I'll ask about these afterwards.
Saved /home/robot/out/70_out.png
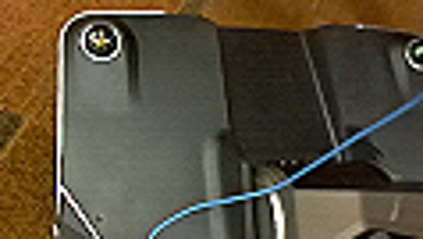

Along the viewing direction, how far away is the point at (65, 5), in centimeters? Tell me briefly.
Its depth is about 71.6 cm.

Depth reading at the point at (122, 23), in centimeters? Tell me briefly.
Around 45.4 cm.

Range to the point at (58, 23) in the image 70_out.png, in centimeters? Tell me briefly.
Its depth is about 70.3 cm.

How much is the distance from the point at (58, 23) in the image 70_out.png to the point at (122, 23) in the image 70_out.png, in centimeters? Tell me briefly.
About 33.6 cm apart.

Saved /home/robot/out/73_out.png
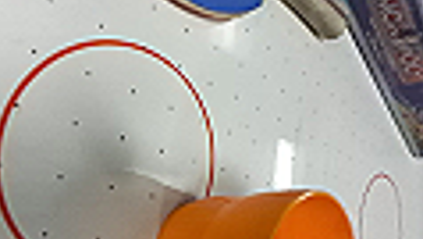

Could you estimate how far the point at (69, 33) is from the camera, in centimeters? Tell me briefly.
About 14.9 cm from the camera.

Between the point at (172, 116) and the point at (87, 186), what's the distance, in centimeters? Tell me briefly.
Just about 6.3 cm.

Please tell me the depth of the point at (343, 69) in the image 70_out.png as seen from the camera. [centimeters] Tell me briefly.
Close to 55.1 cm.

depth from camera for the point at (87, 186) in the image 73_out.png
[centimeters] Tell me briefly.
It's roughly 14.9 cm from the lens.

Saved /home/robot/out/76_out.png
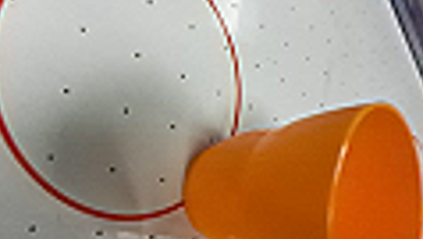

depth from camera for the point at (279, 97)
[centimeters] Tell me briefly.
It's about 20.8 cm away.

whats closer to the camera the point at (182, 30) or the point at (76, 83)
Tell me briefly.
The point at (76, 83), I think.

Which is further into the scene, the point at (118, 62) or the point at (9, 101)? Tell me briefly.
The point at (118, 62) is farther.

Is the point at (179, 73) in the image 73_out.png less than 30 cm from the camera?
Yep

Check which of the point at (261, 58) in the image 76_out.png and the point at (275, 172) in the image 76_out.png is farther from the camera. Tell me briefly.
The point at (261, 58) in the image 76_out.png is more distant.

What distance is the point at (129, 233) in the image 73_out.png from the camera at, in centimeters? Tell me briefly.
Around 16.2 cm.

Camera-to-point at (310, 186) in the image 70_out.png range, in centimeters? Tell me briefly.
About 35.3 cm from the camera.

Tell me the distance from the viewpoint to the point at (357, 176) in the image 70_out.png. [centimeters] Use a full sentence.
The camera is 37.2 cm from the point at (357, 176) in the image 70_out.png.

